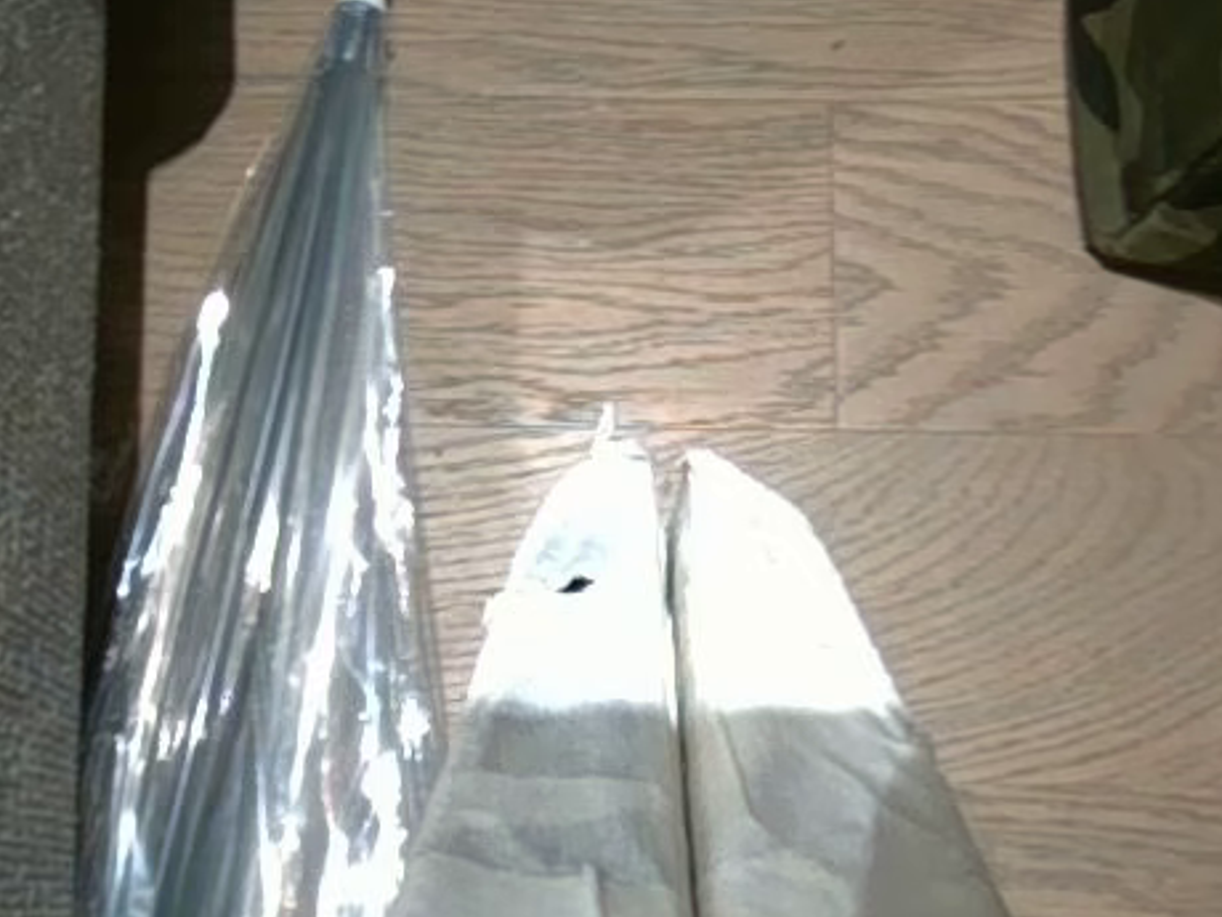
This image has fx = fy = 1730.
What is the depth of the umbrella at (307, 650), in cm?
59.1
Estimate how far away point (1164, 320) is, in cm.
64.9
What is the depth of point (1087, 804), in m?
0.623
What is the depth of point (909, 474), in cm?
64.2
